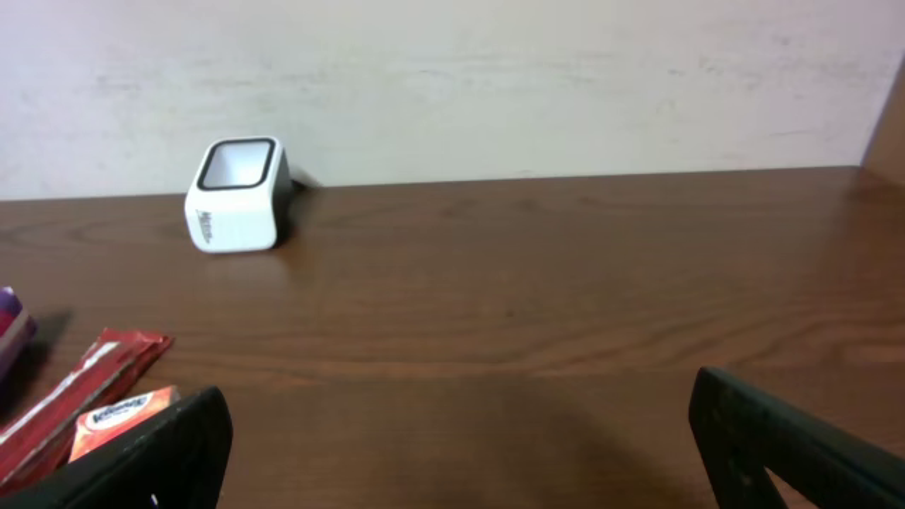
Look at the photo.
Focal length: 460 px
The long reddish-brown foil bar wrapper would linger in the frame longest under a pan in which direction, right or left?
left
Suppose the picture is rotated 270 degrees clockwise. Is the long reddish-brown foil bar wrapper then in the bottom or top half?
bottom
